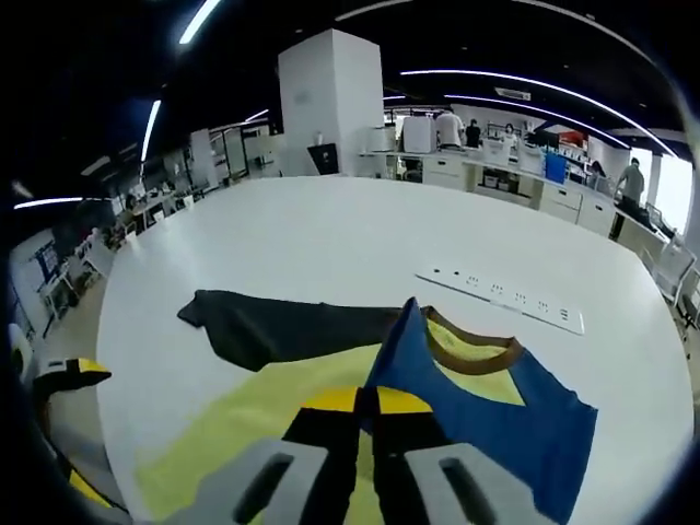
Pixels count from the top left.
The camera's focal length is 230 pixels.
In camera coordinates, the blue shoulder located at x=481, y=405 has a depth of 18cm.
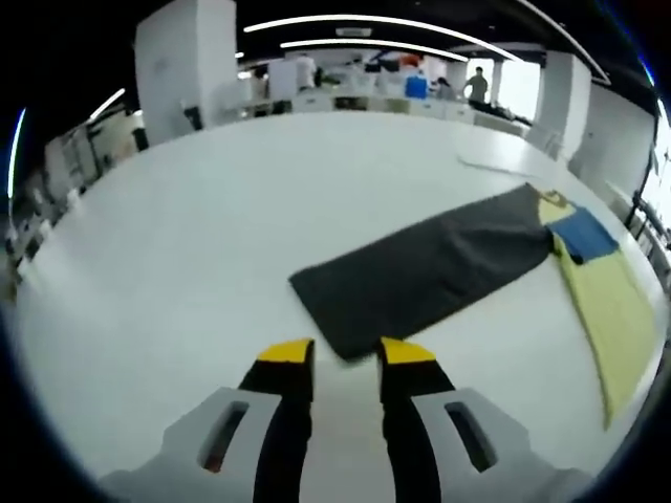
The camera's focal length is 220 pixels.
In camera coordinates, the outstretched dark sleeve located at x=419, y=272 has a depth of 19cm.
